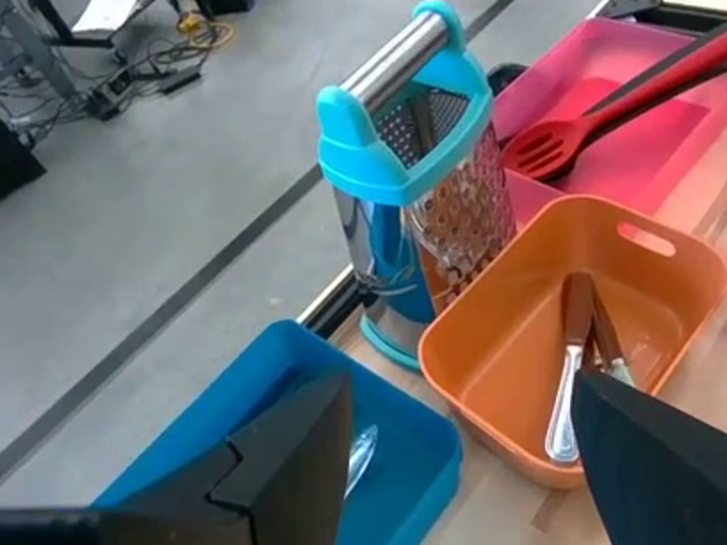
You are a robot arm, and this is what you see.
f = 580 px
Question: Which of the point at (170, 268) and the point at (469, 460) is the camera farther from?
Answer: point at (170, 268)

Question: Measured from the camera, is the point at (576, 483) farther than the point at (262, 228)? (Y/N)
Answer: N

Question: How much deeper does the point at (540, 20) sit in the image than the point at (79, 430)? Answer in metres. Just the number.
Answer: 0.7

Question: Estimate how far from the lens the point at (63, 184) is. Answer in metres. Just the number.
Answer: 2.5

